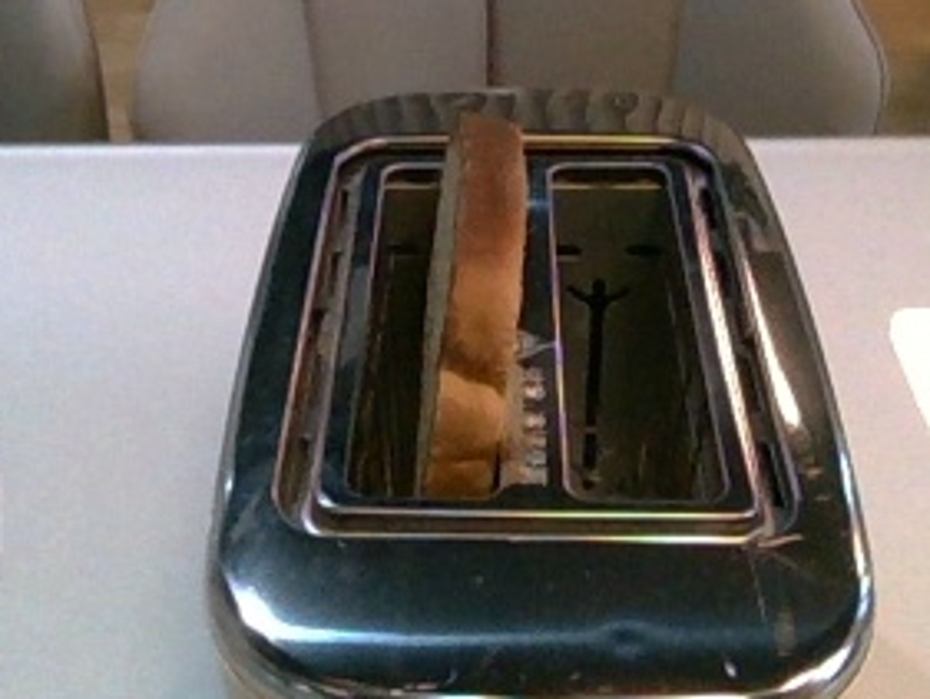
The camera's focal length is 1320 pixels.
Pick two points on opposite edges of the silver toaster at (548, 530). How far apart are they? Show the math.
Actual size ≈ 14.4 cm
Edge pixels: (213, 530), (862, 530)
Size in the image = 862 - 213 = 649 px
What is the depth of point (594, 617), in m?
0.268
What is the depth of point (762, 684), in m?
0.259
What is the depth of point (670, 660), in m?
0.261
